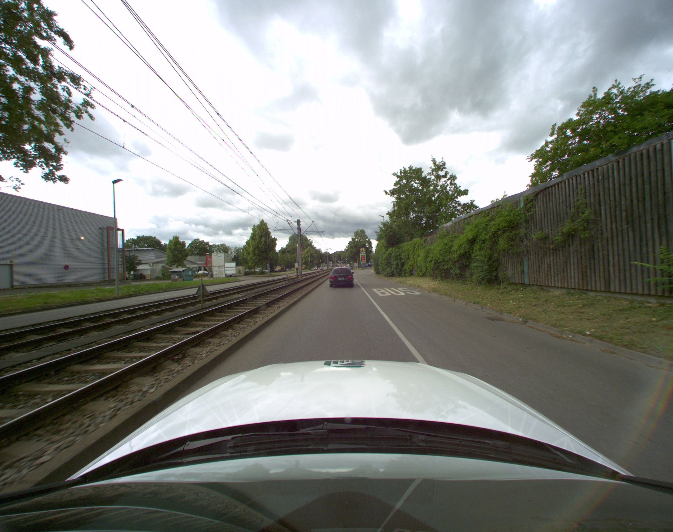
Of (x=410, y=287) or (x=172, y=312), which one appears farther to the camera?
(x=410, y=287)

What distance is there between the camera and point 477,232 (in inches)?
418

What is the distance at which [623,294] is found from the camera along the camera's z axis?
5.91m

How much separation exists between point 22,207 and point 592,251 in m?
43.0

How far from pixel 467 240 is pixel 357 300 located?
228 inches

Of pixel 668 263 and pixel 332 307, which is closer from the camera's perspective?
pixel 668 263

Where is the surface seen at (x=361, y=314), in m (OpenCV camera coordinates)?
(0.64, 1.56, 7.94)

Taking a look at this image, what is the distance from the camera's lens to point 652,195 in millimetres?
5080

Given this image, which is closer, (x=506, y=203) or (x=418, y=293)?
(x=506, y=203)

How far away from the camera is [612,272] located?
5893 mm

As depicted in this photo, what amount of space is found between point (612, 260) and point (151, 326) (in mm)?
11568

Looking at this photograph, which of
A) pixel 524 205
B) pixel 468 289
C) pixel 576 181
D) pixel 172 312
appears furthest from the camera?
pixel 468 289

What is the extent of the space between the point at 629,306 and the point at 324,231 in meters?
28.5

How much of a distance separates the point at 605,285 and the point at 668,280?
125 cm

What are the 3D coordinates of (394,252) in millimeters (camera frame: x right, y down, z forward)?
(5418, -1187, 25799)

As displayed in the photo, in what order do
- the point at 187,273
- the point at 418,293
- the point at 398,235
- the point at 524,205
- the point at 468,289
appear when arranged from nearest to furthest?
the point at 524,205 < the point at 468,289 < the point at 418,293 < the point at 398,235 < the point at 187,273

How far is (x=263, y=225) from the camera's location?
54339 mm

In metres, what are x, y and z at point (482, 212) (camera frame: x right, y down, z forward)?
(6.15, -2.23, 10.93)

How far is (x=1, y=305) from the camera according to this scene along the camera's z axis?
12537mm

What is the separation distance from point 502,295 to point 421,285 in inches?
286

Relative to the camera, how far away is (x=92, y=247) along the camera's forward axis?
3264cm

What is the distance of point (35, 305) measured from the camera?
13.1 meters

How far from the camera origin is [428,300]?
1076 cm
